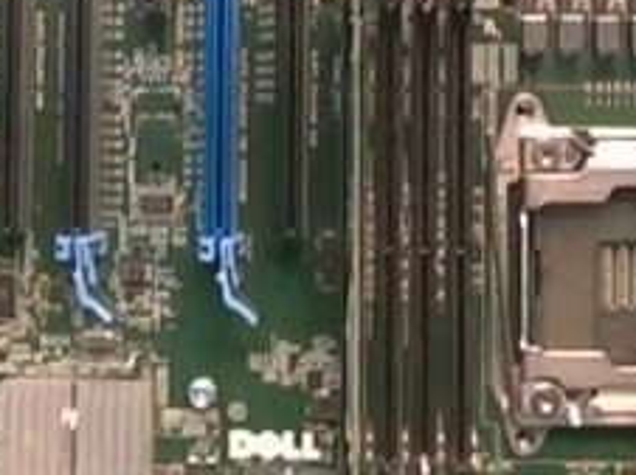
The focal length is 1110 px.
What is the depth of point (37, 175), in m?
0.327
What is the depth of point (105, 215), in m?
0.326
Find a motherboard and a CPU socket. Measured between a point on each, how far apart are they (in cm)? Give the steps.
Motherboard: at (341, 127), depth ≈ 32.4 cm
CPU socket: at (617, 254), depth ≈ 31.7 cm
Offset in the image plane ≈ 8.6 cm
Depth offset = 32.4 - 31.7 = 0.7 cm
Straight-line distance = √(offset in the image plane² + depth offset²) = √(8.6² + 0.7²) = 8.6 cm
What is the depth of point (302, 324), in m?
0.322
